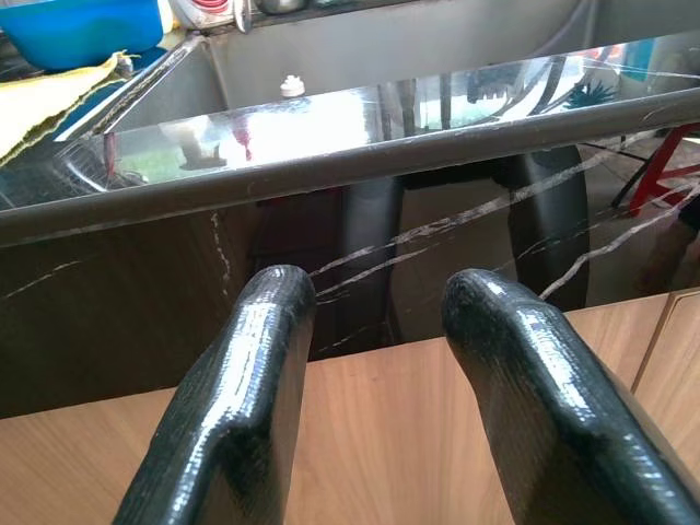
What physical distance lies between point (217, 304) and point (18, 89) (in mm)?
284

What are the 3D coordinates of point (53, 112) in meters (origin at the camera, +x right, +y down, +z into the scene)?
(-0.183, -0.090, 0.266)

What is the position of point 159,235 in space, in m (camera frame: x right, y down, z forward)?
(-0.075, -0.009, 0.170)

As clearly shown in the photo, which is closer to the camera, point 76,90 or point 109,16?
point 76,90

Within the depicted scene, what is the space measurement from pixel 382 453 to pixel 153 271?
22.0 cm

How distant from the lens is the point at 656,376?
29.9 centimetres

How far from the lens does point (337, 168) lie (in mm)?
165

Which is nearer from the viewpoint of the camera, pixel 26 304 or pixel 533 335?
pixel 533 335

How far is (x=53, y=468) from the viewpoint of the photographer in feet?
0.929

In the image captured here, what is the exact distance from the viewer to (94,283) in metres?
0.179

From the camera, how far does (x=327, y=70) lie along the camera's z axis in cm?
59.7

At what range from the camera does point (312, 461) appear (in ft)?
1.029

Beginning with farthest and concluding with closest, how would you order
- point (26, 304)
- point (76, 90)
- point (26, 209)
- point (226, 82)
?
1. point (226, 82)
2. point (76, 90)
3. point (26, 304)
4. point (26, 209)

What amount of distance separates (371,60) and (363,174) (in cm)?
49.2

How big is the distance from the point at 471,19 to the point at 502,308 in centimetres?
62.0

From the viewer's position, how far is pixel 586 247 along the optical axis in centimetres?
20.1

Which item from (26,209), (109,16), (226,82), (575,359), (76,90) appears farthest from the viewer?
(226,82)

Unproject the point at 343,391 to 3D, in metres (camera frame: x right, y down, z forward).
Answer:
(-0.006, 0.080, 0.269)

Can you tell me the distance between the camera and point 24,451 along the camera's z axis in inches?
10.53

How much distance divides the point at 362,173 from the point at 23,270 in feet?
0.453

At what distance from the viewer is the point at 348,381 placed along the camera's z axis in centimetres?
26.4

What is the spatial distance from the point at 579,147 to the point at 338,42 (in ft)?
1.596
